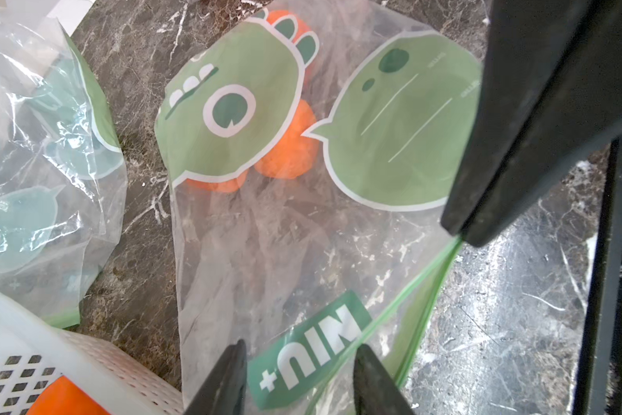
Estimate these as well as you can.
* **TCP approach distance the bag at (26,186):** 17.5 centimetres
* **L/R offset from the gripper to the bag at (26,186):** left 26.5 centimetres
